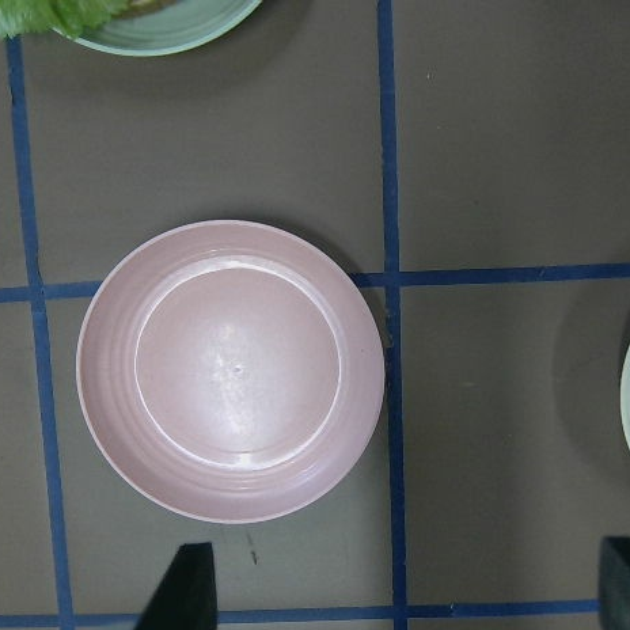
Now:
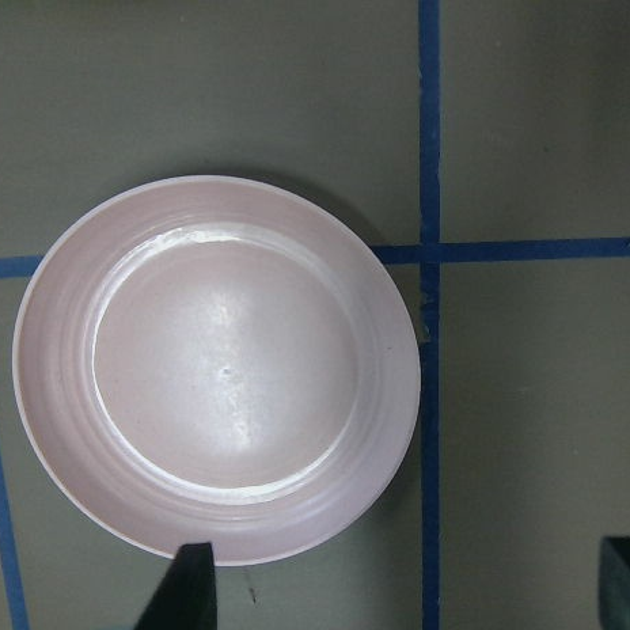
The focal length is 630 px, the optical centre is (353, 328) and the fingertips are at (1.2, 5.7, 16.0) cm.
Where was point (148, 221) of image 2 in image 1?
[181, 255]
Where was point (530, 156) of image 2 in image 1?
[464, 208]
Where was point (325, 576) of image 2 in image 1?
[312, 537]
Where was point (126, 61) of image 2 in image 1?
[169, 140]
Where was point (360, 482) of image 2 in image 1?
[339, 456]
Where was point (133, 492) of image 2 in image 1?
[163, 466]
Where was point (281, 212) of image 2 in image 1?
[280, 247]
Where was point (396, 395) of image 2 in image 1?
[367, 387]
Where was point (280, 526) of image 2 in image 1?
[277, 492]
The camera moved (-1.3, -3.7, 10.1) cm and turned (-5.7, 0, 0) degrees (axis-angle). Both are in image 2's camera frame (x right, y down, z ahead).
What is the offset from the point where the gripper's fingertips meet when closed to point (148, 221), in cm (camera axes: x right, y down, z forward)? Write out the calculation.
In image 1: (181, 255)
Lens distortion: small
Without the rotation = (181, 255) rotated by (5.7, 0, 0) degrees = (178, 191)
Shift in x = 178 − 148 = 30 px
Pixels from centre = 178 − 353 = -175 px
Depth = (focal length × move right − pixels from centre × move ahead) ÷ shift = (630 × (-1.3) − (-175) × 10.1) ÷ 30 = (-819 − (-1767.5)) ÷ 30 = 948.5 ÷ 30 = 31.6 cm
Right of the camera = (x − centre x) × depth ÷ focal length = (148 − 353) × 31.6 ÷ 630 = -10.3 cm
Down from the camera = (y − centre y) × depth ÷ focal length = (221 − 328) × 31.6 ÷ 630 = -5.4 cm
From the fingertips = (right, down, depth) − fingertips = (-10.3, -5.4, 31.6) − (1.2, 5.7, 16.0) = (-11.5, -11.1, 15.6) cm
Between the fingers? no
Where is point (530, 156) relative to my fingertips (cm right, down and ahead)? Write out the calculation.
In image 1: (464, 208)
Lens distortion: small
Without the rotation = (464, 208) rotated by (5.7, 0, 0) degrees = (467, 142)
Shift in x = 467 − 530 = -63 px
Pixels from centre = 467 − 353 = 114 px
Depth = (focal length × move right − pixels from centre × move ahead) ÷ shift = (630 × (-1.3) − 114 × 10.1) ÷ (-63) = (-819 − 1151.4) ÷ (-63) = -1970.4 ÷ (-63) = 31.3 cm
Right of the camera = (x − centre x) × depth ÷ focal length = (530 − 353) × 31.3 ÷ 630 = 8.8 cm
Down from the camera = (y − centre y) × depth ÷ focal length = (156 − 328) × 31.3 ÷ 630 = -8.5 cm
From the fingertips = (right, down, depth) − fingertips = (8.8, -8.5, 31.3) − (1.2, 5.7, 16.0) = (7.6, -14.2, 15.3) cm
Between the fingers? no
